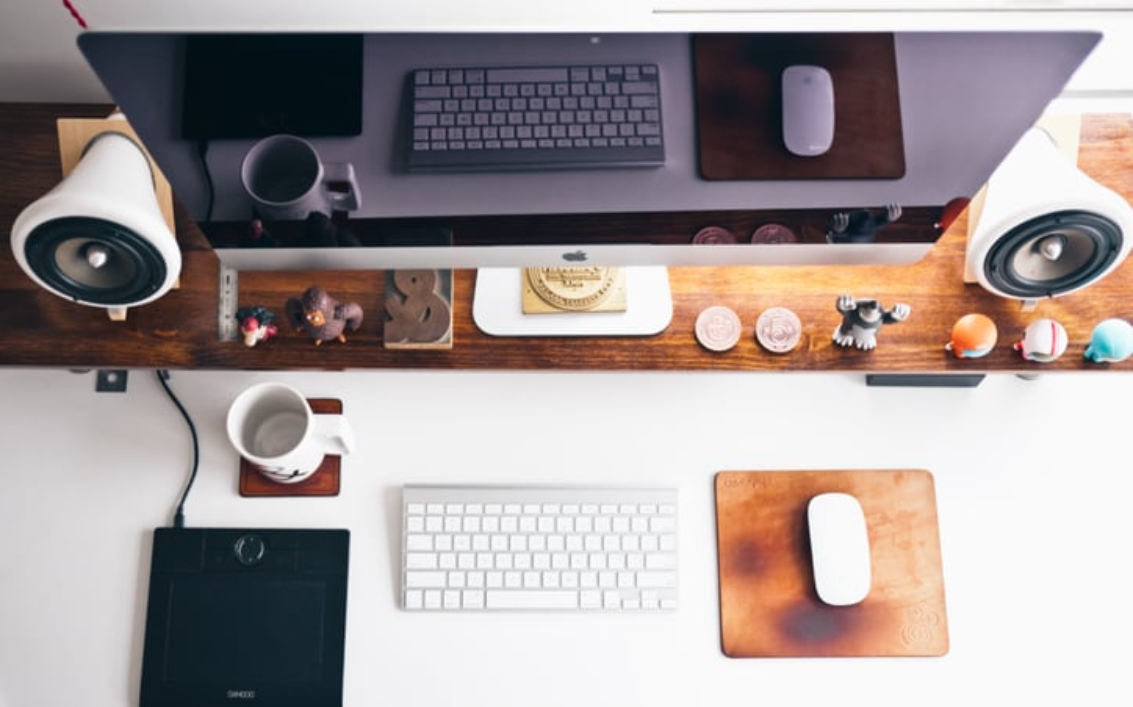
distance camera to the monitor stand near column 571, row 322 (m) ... 1.161
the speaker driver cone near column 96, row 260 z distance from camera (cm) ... 102.8
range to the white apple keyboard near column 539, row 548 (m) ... 1.205
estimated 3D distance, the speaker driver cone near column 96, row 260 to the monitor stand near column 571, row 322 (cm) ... 44.7
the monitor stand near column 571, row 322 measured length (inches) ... 7.9
